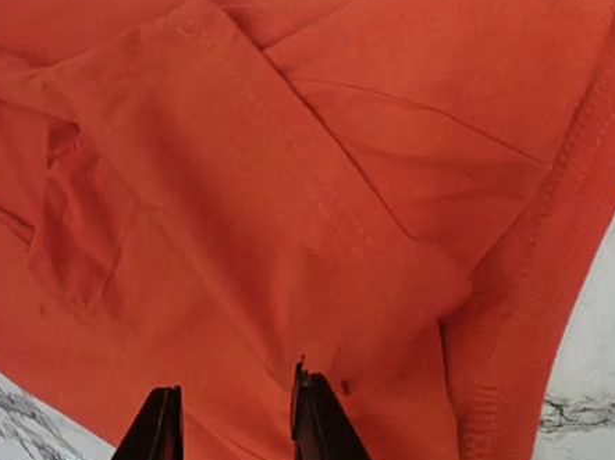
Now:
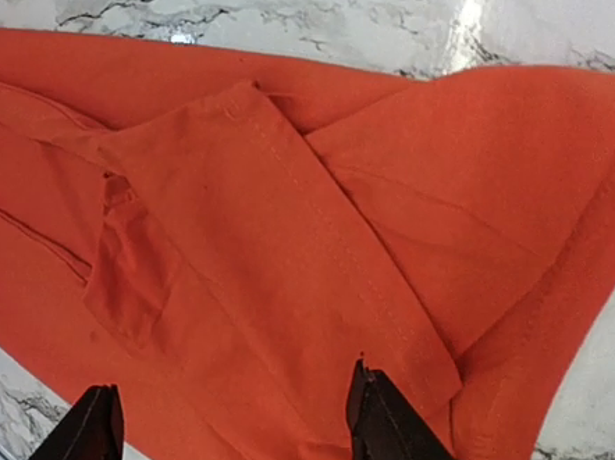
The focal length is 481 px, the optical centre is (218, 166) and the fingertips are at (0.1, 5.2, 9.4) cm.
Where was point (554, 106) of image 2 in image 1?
[532, 2]
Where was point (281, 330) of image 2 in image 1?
[245, 272]
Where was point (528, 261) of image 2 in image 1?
[521, 167]
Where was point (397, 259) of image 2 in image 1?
[370, 177]
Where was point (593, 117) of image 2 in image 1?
[575, 12]
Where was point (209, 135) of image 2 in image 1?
[160, 54]
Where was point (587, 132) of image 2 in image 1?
[572, 31]
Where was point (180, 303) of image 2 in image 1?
[132, 259]
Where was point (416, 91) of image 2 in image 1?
out of view
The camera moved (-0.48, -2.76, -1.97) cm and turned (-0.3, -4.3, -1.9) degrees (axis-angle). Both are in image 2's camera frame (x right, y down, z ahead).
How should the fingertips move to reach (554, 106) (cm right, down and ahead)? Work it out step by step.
Match in image 1: (532, 2)
Lens distortion: too large to triangulate
Depth by eye ≈ 13.5 cm
Right of the camera ≈ 11.5 cm
Down from the camera ≈ -2.0 cm
Offset = (right, down, depth) − fingertips = (11.5, -2.0, 13.5) − (0.1, 5.2, 9.4) = (11.4, -7.2, 4.1) cm
Between the fingers? no
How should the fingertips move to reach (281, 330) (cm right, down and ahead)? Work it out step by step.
Match in image 1: (245, 272)
Lens distortion: too large to triangulate
Depth by eye ≈ 18.8 cm
Right of the camera ≈ 2.6 cm
Down from the camera ≈ 6.8 cm
Offset = (right, down, depth) − fingertips = (2.6, 6.8, 18.8) − (0.1, 5.2, 9.4) = (2.5, 1.6, 9.4) cm
Between the fingers? no
